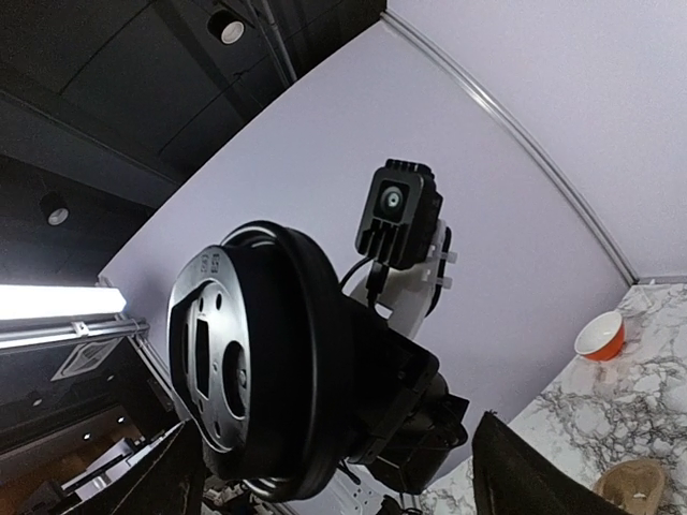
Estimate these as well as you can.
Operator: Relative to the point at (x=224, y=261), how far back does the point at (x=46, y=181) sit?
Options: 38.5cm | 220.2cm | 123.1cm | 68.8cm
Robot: 220.2cm
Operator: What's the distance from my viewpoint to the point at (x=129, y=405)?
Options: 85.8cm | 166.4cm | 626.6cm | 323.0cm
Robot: 85.8cm
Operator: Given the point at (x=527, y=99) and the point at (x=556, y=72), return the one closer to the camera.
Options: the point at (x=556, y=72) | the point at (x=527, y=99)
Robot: the point at (x=556, y=72)
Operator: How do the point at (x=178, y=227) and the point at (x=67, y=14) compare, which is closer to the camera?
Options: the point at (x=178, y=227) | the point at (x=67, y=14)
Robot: the point at (x=178, y=227)
